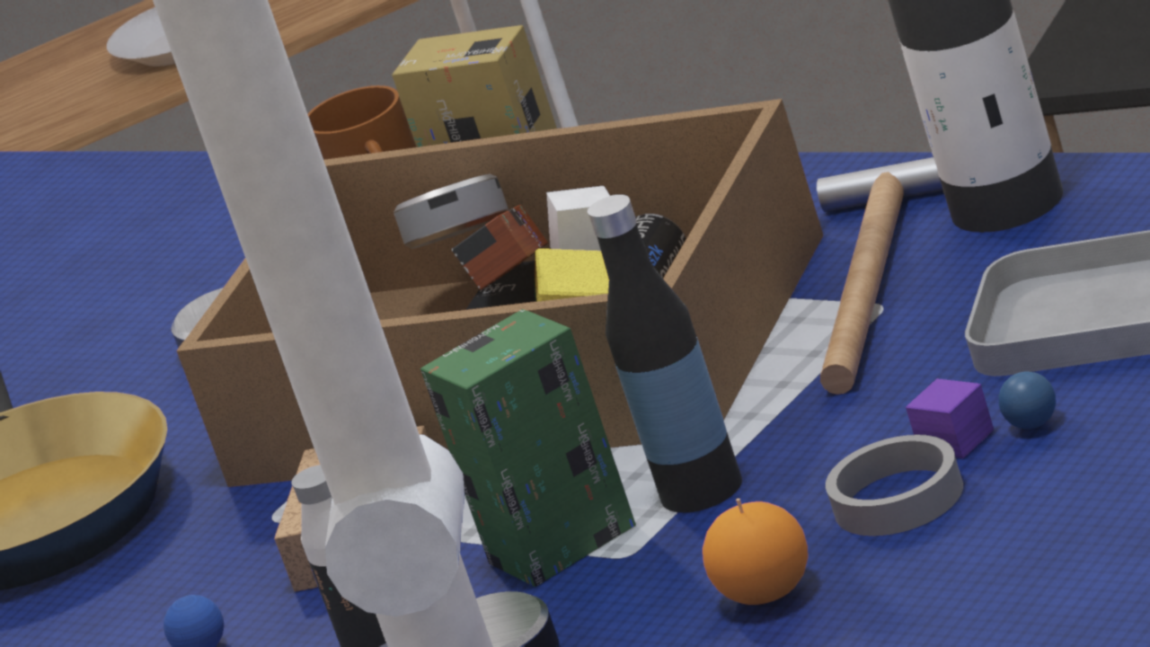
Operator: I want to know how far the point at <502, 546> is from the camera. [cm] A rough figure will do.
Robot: 324 cm, roughly.
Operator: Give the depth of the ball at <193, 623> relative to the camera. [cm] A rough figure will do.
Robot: Around 326 cm.
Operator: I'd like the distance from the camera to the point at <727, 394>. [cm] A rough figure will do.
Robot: Close to 337 cm.
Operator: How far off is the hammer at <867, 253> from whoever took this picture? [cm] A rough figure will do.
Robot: It's about 348 cm away.
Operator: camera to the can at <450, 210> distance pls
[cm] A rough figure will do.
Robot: 356 cm, roughly.
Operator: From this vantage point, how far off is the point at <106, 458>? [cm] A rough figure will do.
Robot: The camera is 360 cm from the point at <106, 458>.
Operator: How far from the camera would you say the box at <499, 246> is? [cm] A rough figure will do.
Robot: Approximately 341 cm.
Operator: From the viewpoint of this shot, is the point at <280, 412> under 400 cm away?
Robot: yes
